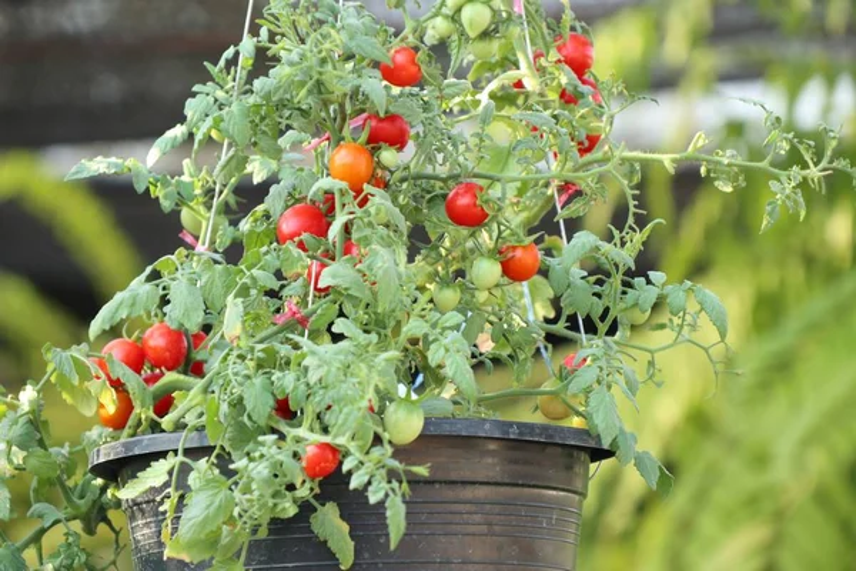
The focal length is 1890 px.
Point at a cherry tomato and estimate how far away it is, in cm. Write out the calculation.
Position in the image: (301, 224)
Endpoints: (277, 231), (325, 217)
Apparent size = sqrt((325 - 277)**2 + (231 - 217)**2) = 50 px
Real size ~ 2.7 cm
Distance = focal length * real size / apparent size = 1890 * 2.7 / 50 = 102.1 cm
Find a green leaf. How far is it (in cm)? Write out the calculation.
Position in the image: (124, 307)
Endpoints: (89, 330), (156, 287)
Apparent size = sqrt((156 - 89)**2 + (330 - 287)**2) = 80 px
Real size ~ 4.3 cm
Distance = focal length * real size / apparent size = 1890 * 4.3 / 80 = 101.6 cm
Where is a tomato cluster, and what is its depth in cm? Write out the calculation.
Position in the image: (153, 357)
Endpoints: (99, 410), (201, 331)
Apparent size = sqrt((201 - 99)**2 + (410 - 331)**2) = 129 px
Real size ~ 7.5 cm
Distance = focal length * real size / apparent size = 1890 * 7.5 / 129 = 109.9 cm
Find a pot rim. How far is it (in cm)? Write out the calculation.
Position in the image: (435, 427)
Endpoints: (93, 453), (598, 440)
Apparent size = sqrt((598 - 93)**2 + (453 - 440)**2) = 505 px
Real size ~ 27.0 cm
Distance = focal length * real size / apparent size = 1890 * 27.0 / 505 = 101.0 cm
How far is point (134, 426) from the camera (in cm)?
109.0
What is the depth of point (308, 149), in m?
1.086
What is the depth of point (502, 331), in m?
1.103
